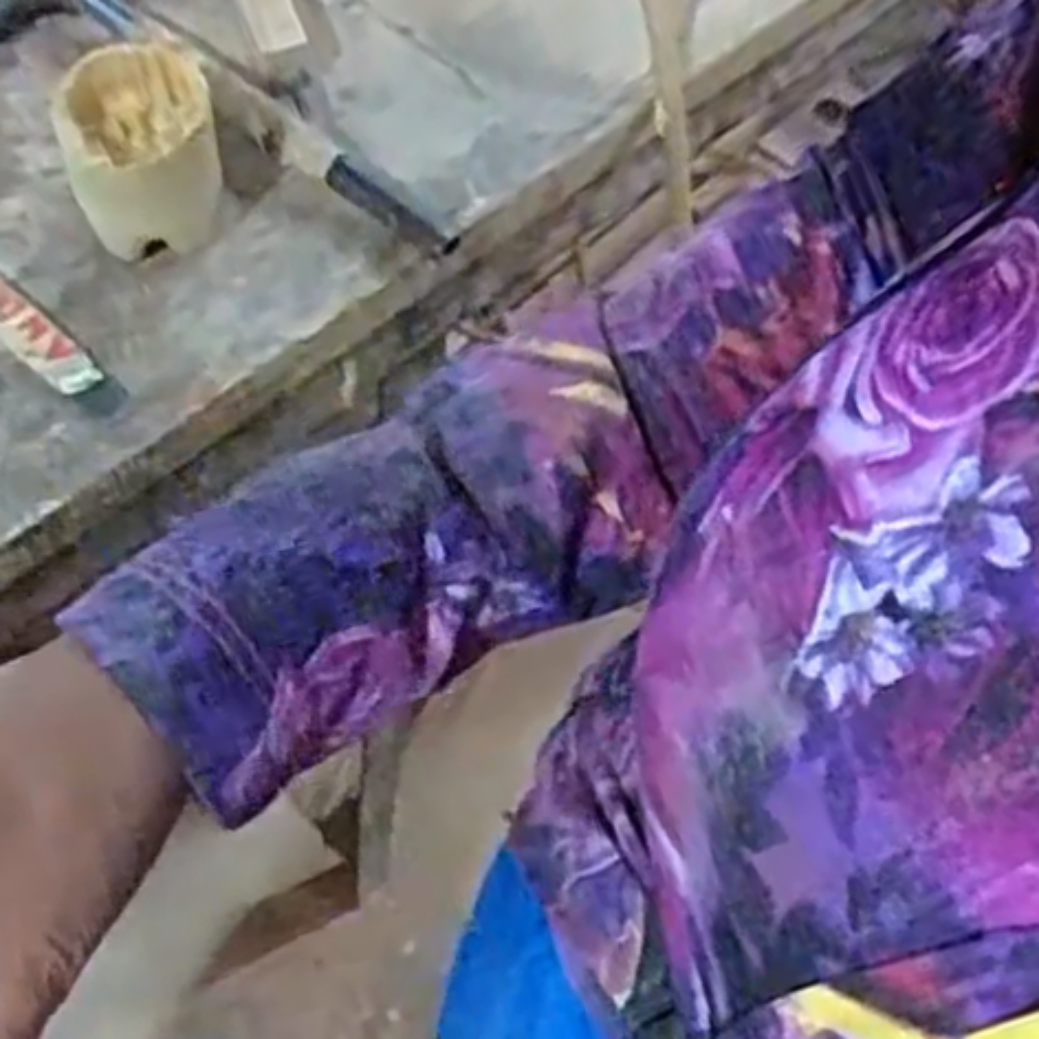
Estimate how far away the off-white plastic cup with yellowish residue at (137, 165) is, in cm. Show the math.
Opposite edges: (134, 42), (134, 263)
True size: about 8.1 cm
Size in the image = 263 - 42 = 221 px
Focal length: about 1400 px
Distance = focal length * true size / size in the image = 1400 * 8.1 / 221 = 51.3 cm
